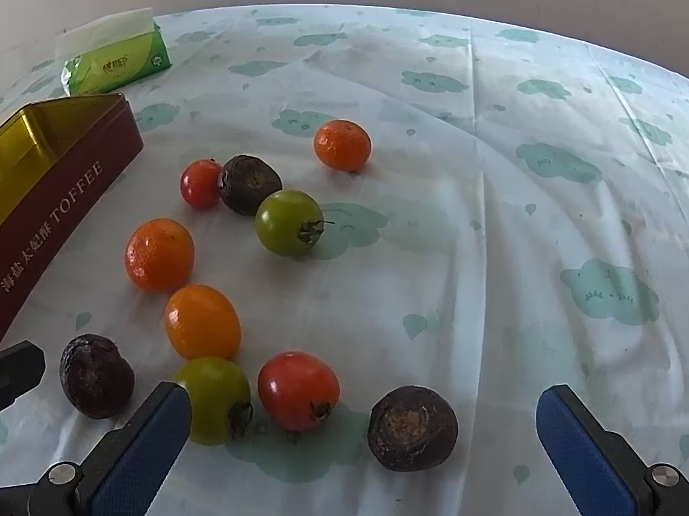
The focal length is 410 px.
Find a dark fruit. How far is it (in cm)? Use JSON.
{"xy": [414, 424], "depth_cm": 14.7}
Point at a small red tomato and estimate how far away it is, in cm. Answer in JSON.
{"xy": [295, 385], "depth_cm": 15.2}
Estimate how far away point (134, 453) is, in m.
0.074
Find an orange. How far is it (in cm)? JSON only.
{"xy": [158, 256], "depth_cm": 19.3}
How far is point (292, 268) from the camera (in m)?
0.223
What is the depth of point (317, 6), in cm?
54.8
